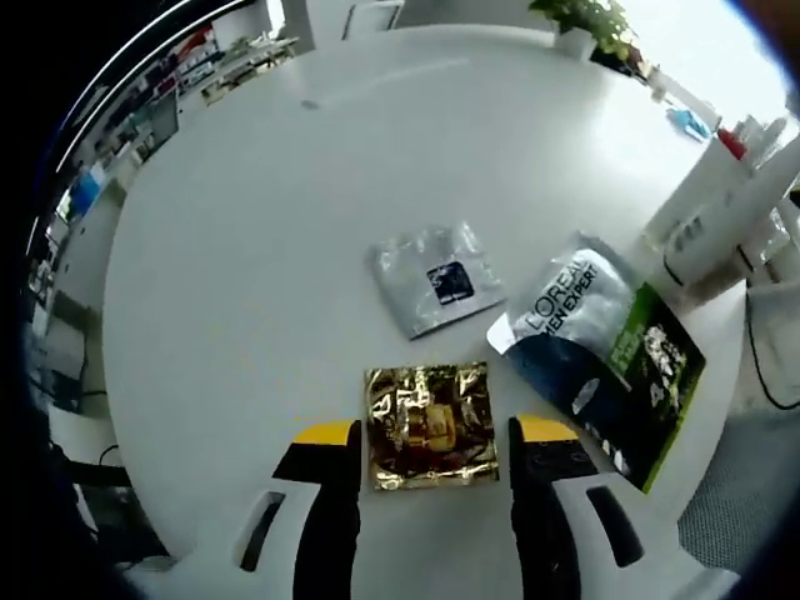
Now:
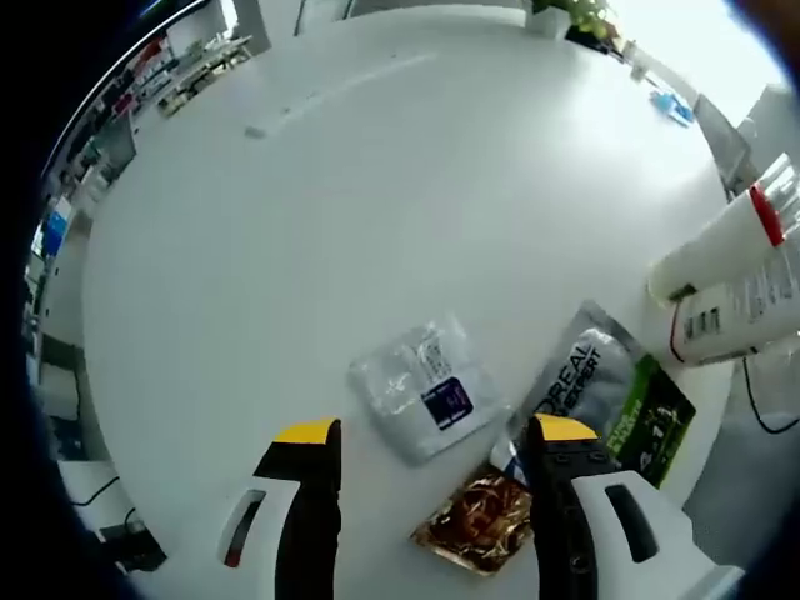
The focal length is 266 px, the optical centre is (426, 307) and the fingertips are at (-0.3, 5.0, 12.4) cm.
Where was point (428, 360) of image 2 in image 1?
[437, 247]
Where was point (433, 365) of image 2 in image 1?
[440, 251]
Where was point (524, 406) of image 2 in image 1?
[522, 298]
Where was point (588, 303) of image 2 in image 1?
[583, 231]
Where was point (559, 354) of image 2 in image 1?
[556, 263]
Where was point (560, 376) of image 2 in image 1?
[558, 281]
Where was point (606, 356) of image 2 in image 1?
[603, 275]
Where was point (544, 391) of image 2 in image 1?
[542, 290]
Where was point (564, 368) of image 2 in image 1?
[561, 274]
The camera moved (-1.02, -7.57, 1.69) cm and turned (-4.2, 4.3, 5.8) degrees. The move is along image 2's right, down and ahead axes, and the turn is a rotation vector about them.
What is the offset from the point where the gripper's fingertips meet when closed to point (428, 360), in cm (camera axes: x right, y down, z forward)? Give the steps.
In image 1: (437, 247)
Lens distortion: small
Corrected for the turn = (437, 247) rotated by (4.2, -4.3, -5.8) degrees = (410, 226)
Shift in y = 226 - 360 = -134 px
Pixels from centre = 226 - 307 = -81 px
Depth = (focal length × move down - pixels from centre × move ahead) / shift = (266 × (-7.57) - (-81) × 1.69) / (-134) = (-2013.62 - (-136.89)) / (-134) = -1876.73 / (-134) = 14.0 cm
Right of the camera = (x - centre x) × depth / focal length = (428 - 426) × 14.0 / 266 = 0.1 cm
Down from the camera = (y - centre y) × depth / focal length = (360 - 307) × 14.0 / 266 = 2.8 cm
From the fingertips = (right, down, depth) - fingertips = (0.1, 2.8, 14.0) - (-0.3, 5.0, 12.4) = (0.4, -2.2, 1.6) cm
Between the fingers? no
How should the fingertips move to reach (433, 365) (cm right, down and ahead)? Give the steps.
In image 1: (440, 251)
Lens distortion: small
Corrected for the turn = (440, 251) rotated by (4.2, -4.3, -5.8) degrees = (413, 230)
Shift in y = 230 - 365 = -135 px
Pixels from centre = 230 - 307 = -77 px
Depth = (focal length × move down - pixels from centre × move ahead) / shift = (266 × (-7.57) - (-77) × 1.69) / (-135) = (-2013.62 - (-130.13)) / (-135) = -1883.49 / (-135) = 14.0 cm
Right of the camera = (x - centre x) × depth / focal length = (433 - 426) × 14.0 / 266 = 0.4 cm
Down from the camera = (y - centre y) × depth / focal length = (365 - 307) × 14.0 / 266 = 3.1 cm
From the fingertips = (right, down, depth) - fingertips = (0.4, 3.1, 14.0) - (-0.3, 5.0, 12.4) = (0.7, -1.9, 1.6) cm
Between the fingers? no
